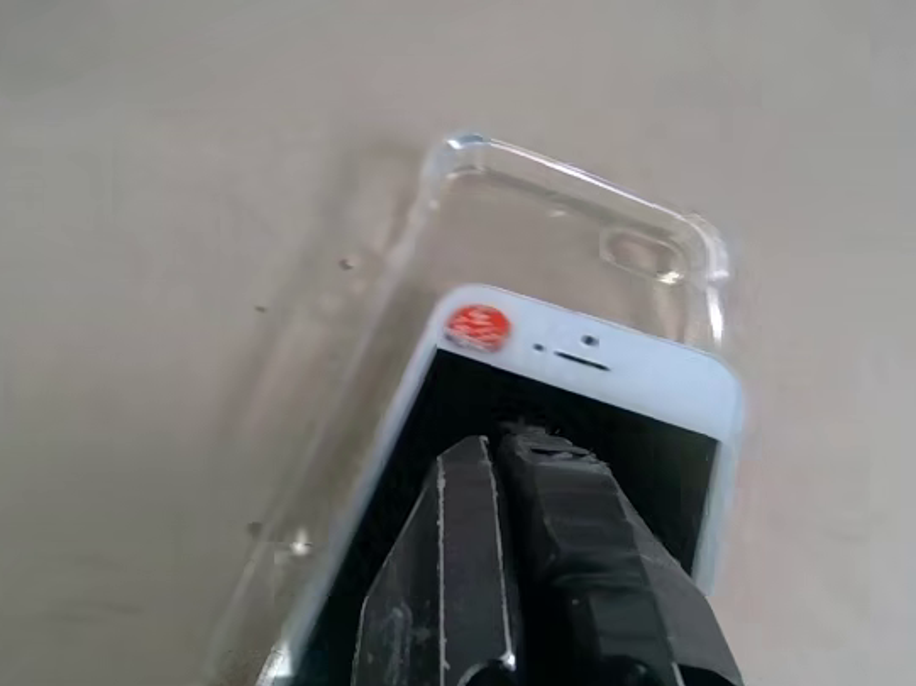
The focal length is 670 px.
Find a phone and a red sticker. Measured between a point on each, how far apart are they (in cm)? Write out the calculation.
Phone: at (502, 356), depth: about 10.5 cm
Red sticker: at (476, 326), depth: about 10.9 cm
Offset in the image plane: about 0.6 cm
Depth offset = 10.9 - 10.5 = 0.4 cm
Straight-line distance = sqrt(offset in the image plane^2 + depth offset^2) = sqrt(0.6^2 + 0.4^2) = 0.7 cm
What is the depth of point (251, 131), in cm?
12.5
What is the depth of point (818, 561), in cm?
10.6
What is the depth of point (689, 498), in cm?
10.5
